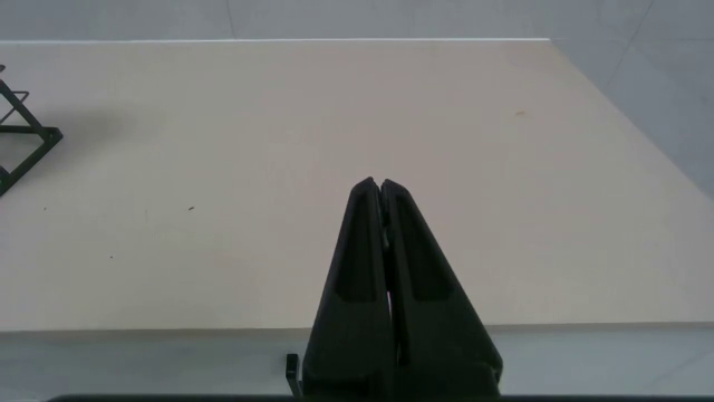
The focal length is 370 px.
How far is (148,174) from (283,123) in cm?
17.3

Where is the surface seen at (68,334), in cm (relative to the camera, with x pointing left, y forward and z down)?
(22.7, 29.1, 10.7)

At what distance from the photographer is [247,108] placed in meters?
0.51

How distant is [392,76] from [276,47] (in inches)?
8.78

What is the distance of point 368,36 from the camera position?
663 mm

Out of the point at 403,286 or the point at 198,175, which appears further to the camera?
the point at 198,175

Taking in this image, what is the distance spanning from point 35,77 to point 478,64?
71.2cm

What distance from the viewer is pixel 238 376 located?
329 millimetres

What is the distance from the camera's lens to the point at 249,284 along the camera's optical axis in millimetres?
319

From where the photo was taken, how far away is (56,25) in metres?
0.66

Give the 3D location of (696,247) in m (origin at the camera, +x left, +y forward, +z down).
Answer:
(-0.327, 0.339, 0.044)

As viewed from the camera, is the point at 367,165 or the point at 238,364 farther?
the point at 367,165

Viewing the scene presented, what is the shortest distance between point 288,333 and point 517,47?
0.62 metres

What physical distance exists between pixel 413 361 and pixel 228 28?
72.0 centimetres

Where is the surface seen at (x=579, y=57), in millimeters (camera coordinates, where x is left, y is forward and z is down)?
(-440, 694, -278)

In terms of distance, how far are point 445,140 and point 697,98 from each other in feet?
2.33

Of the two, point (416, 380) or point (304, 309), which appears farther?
point (304, 309)

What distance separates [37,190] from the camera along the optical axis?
40.0cm

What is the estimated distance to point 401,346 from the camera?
0.225 ft

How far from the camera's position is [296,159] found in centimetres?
43.2

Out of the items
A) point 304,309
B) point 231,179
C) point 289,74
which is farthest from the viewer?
point 289,74

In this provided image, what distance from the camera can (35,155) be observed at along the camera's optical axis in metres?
0.43

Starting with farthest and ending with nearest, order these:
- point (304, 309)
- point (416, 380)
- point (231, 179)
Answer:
point (231, 179) → point (304, 309) → point (416, 380)
